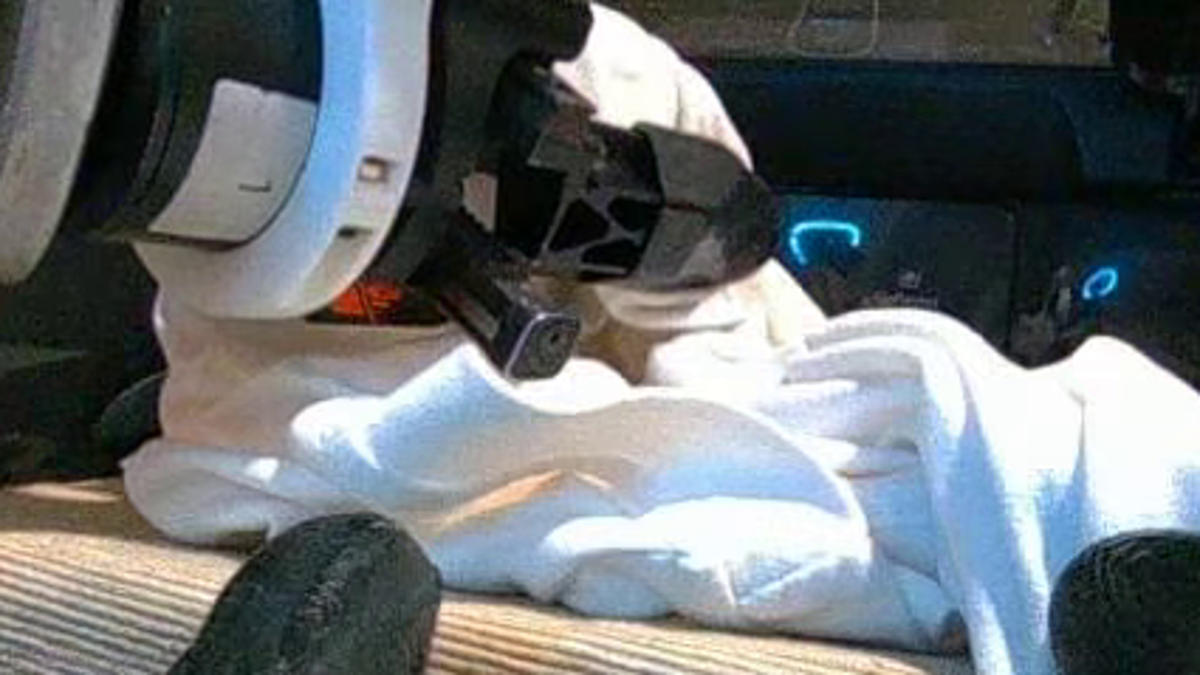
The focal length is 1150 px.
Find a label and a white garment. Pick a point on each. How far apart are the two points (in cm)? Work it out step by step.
Label: at (261, 131), depth ≈ 13.6 cm
White garment: at (856, 478), depth ≈ 12.5 cm
Difference across the image ≈ 8.0 cm
Depth difference = 13.6 - 12.5 = 1.1 cm
Total distance = sqrt(difference across the image^2 + depth difference^2) = sqrt(8.0^2 + 1.1^2) = 8.1 cm
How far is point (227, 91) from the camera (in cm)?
13.0
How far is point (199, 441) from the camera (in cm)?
15.9
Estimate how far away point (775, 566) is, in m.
0.121
